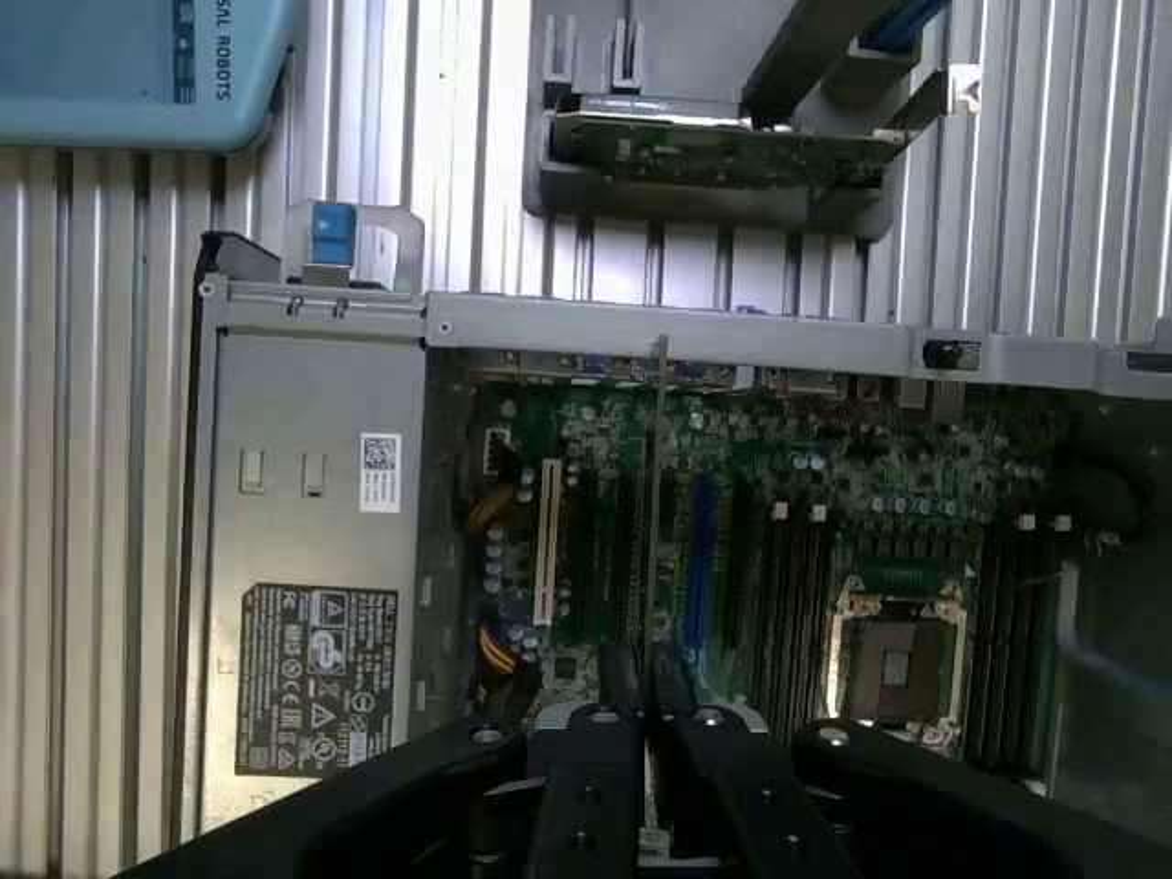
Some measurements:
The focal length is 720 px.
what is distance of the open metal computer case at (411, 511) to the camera 235 millimetres
